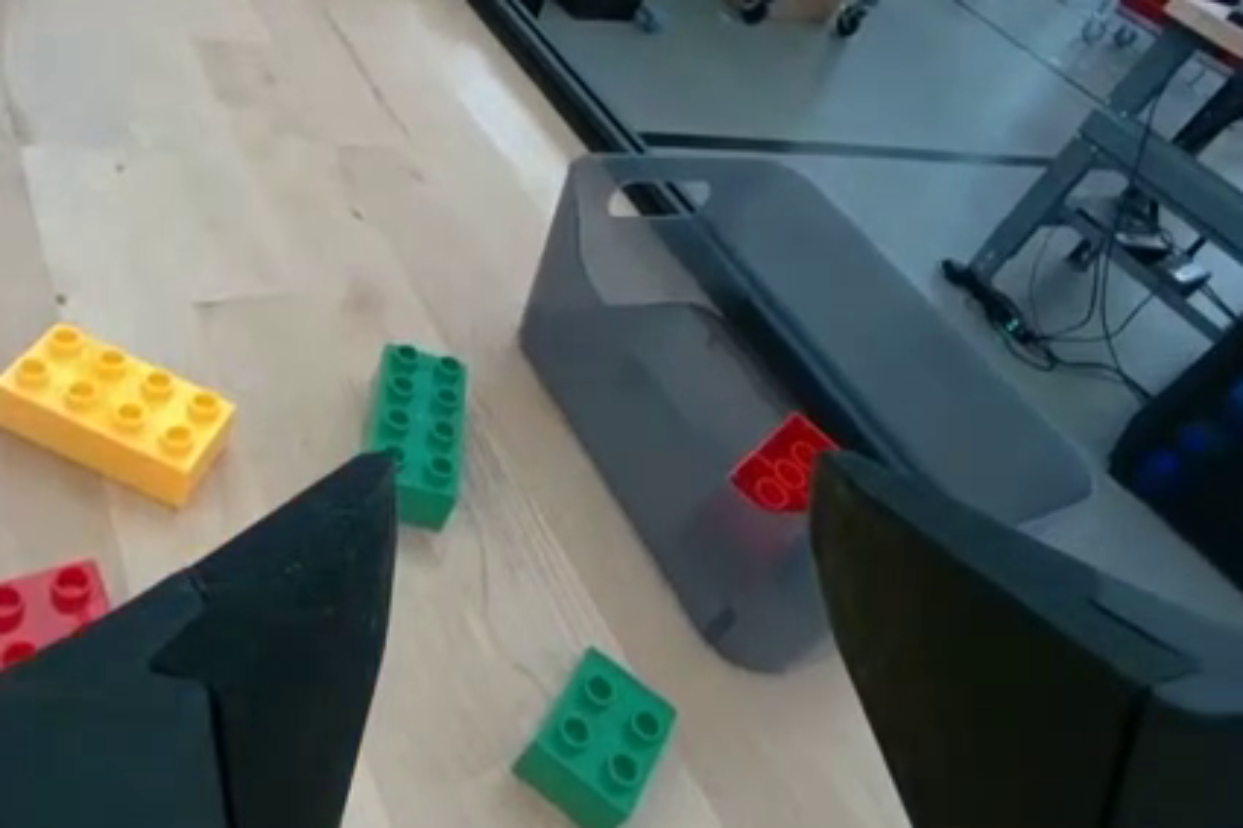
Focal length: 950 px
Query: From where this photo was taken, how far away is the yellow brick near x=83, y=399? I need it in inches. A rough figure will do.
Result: 11 in
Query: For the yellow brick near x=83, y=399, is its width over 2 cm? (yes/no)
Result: yes
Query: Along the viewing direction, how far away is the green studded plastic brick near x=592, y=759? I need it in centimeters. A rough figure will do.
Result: 26 cm
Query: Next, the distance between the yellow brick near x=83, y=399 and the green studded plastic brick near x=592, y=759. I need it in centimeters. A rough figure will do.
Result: 18 cm
